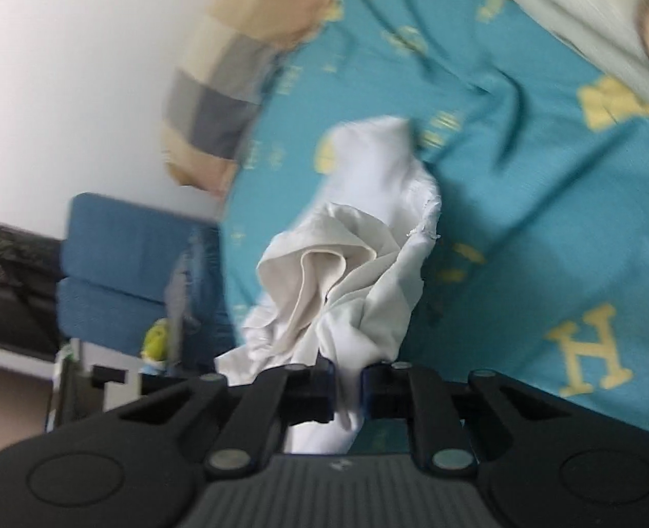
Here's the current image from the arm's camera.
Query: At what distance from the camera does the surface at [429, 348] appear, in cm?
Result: 25.2
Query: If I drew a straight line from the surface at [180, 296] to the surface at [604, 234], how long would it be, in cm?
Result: 119.6
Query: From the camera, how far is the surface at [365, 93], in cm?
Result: 47.8
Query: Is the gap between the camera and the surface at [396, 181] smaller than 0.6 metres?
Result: yes
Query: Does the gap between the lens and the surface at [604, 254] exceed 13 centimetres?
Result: yes
